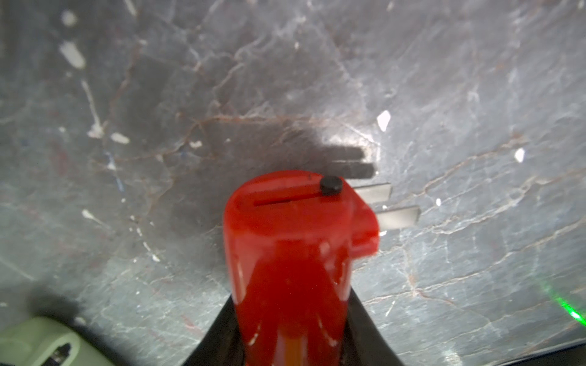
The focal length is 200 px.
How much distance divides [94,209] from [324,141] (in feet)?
0.26

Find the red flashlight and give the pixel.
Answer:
(286, 262)

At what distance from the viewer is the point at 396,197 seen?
0.258 ft

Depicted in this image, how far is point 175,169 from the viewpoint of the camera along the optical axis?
65 mm

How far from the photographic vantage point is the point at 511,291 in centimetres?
12.0

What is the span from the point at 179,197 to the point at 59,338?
82 millimetres

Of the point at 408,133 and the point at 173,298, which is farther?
the point at 173,298

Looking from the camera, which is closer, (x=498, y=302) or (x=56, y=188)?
(x=56, y=188)

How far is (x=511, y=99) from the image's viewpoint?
2.54 inches

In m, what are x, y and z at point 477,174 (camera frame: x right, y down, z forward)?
(0.070, 0.000, 0.077)

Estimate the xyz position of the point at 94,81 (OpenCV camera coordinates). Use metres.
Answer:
(-0.050, -0.022, 0.052)

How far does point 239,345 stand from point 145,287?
0.175 ft

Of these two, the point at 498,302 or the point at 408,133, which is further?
the point at 498,302

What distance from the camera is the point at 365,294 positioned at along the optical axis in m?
0.11

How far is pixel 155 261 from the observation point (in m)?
0.08

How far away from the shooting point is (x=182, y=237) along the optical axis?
7.8 centimetres

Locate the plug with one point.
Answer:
[364, 232]

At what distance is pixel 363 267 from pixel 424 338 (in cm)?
9.3

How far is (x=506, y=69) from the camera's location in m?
0.06
